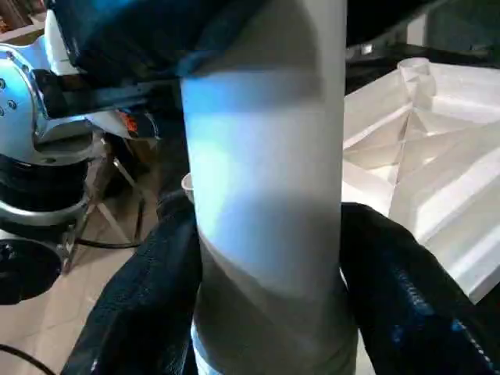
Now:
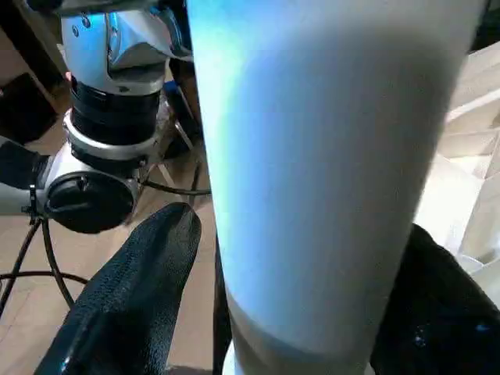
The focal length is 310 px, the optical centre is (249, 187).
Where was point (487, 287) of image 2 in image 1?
hidden
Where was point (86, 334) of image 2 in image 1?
on the gripper
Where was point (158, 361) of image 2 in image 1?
on the gripper
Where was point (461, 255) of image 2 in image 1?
hidden
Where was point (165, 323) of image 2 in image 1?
on the gripper
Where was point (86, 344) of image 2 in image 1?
on the gripper
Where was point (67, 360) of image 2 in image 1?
on the gripper
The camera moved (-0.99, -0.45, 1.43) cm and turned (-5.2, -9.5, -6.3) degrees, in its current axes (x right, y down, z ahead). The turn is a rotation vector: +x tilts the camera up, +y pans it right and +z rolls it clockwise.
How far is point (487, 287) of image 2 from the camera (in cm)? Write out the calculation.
In image 1: hidden, so can't triangulate
Depth by eye: about 24.3 cm
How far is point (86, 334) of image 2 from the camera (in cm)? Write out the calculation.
In image 1: it moves with the camera, so can't triangulate
Depth by eye: about 5.1 cm
